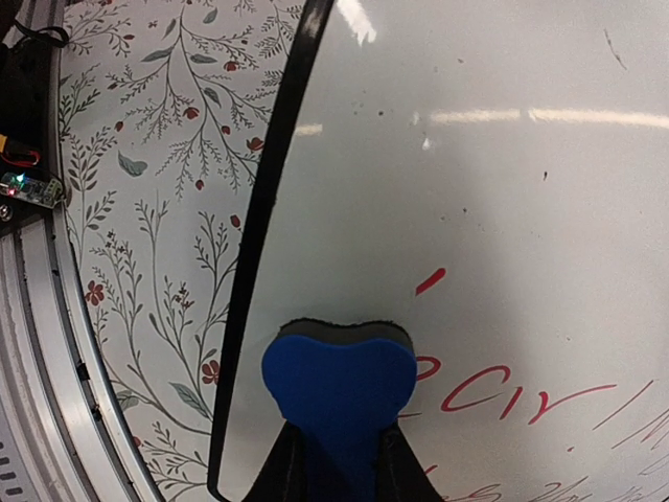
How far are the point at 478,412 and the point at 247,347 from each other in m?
0.083

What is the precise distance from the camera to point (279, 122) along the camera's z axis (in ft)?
0.243

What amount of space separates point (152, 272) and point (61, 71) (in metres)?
0.211

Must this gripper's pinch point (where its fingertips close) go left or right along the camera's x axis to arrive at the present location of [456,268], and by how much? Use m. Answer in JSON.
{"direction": "right", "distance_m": 0.029}

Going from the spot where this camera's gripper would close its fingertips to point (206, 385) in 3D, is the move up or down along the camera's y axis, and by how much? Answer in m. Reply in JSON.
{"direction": "down", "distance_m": 0.029}

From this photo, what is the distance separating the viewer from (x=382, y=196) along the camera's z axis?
0.263 feet

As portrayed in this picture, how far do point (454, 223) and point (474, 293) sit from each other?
0.070ft

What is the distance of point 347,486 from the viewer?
0.274ft

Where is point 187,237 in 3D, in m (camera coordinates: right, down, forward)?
(-0.095, -0.007, 0.214)

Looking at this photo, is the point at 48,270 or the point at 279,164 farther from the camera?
the point at 48,270

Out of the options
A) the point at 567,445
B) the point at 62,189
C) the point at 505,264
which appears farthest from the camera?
the point at 62,189

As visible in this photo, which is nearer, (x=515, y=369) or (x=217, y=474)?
(x=515, y=369)

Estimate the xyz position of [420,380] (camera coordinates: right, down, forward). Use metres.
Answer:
(0.026, 0.041, 0.105)

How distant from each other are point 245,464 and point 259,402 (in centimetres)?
4.9

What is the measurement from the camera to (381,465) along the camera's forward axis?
0.232ft

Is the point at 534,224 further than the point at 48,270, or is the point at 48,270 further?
the point at 48,270

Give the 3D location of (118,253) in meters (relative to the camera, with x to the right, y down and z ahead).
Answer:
(-0.139, 0.003, 0.199)

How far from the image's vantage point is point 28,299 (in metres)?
0.175

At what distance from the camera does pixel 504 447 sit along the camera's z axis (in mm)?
122

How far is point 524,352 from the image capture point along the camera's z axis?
0.099 m

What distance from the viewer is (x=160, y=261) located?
205 millimetres

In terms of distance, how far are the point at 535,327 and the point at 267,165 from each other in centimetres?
8.8

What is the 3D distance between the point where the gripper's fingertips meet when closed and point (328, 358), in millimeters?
30

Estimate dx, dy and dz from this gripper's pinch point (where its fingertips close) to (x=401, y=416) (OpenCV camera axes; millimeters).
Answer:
(21, 5, 20)

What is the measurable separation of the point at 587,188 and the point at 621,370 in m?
0.083

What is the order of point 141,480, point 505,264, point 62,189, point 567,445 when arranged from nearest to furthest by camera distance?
point 505,264 → point 567,445 → point 141,480 → point 62,189

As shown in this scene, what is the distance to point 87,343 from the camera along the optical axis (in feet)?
0.589
